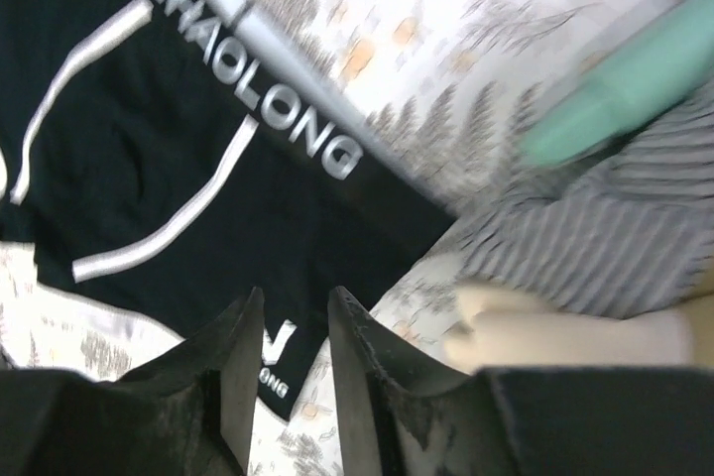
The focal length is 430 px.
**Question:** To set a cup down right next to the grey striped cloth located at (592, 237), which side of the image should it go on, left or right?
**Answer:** Right

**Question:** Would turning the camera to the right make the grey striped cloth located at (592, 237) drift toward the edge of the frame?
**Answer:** No

